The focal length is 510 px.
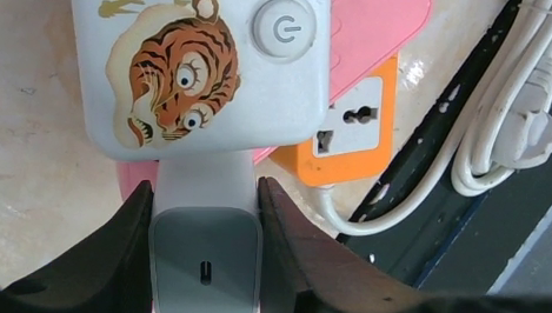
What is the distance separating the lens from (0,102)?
193 mm

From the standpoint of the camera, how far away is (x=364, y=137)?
9.24 inches

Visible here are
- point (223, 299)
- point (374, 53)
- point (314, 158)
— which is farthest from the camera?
point (314, 158)

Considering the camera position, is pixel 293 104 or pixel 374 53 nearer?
pixel 293 104

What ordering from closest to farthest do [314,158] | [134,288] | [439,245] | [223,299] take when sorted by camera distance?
[134,288]
[223,299]
[314,158]
[439,245]

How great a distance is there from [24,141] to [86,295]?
0.16 meters

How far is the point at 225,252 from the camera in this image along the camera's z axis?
122 millimetres

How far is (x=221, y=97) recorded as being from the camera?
0.366 ft

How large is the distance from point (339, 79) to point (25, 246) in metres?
0.15

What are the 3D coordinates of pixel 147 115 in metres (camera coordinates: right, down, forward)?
(-0.028, -0.009, 0.107)

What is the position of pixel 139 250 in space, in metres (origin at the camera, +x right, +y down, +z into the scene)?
(-0.030, 0.020, 0.108)

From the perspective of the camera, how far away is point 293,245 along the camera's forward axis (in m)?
0.10

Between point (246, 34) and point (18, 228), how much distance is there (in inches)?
6.30

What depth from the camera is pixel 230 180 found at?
12.4 cm

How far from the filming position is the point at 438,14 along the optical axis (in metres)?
0.27

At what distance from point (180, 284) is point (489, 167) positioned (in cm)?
23.0

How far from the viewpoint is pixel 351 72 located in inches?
7.45

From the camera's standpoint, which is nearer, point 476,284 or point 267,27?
point 267,27

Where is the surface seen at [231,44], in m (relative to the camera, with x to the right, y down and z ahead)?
(-0.010, -0.024, 0.108)

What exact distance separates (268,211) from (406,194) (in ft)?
0.64

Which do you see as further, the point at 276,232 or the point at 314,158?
the point at 314,158

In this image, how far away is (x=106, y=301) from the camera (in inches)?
2.90

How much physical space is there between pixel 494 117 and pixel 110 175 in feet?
0.64
